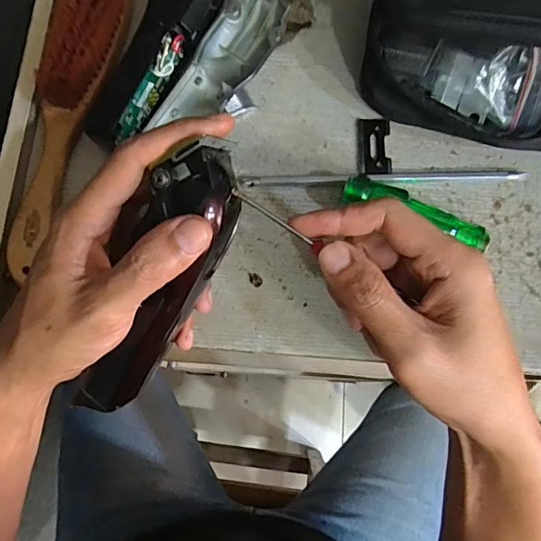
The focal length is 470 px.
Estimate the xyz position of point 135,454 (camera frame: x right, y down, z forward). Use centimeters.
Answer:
(-16.2, 22.0, 56.2)

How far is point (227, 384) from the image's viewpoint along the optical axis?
1.165 metres

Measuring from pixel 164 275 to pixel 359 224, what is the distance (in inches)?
3.93

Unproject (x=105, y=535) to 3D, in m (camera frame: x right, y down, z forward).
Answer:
(-0.186, 0.298, 0.529)

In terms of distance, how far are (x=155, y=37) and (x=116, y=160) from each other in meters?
0.125

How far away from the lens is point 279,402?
1.160 metres

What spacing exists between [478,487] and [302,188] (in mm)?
211

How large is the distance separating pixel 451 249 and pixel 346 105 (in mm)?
154

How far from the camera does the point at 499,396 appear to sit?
8.99 inches

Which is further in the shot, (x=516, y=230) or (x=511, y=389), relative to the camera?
(x=516, y=230)

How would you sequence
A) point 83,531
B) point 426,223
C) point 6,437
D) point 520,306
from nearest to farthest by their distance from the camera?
point 426,223 < point 6,437 < point 520,306 < point 83,531

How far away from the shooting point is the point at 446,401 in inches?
8.92

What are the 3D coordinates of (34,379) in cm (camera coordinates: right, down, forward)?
(-12.0, 5.6, 24.0)

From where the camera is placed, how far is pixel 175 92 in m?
0.319

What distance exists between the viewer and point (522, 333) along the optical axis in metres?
0.297

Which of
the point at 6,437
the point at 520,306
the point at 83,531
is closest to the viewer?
the point at 6,437

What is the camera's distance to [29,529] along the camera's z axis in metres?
0.844

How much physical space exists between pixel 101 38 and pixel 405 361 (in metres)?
0.278

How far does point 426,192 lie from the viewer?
31.8 cm

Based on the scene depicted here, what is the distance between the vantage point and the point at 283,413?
3.869ft

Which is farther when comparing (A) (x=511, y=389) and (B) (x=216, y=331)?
(B) (x=216, y=331)

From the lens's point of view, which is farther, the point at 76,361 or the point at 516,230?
the point at 516,230

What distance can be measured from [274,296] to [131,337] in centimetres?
9.4
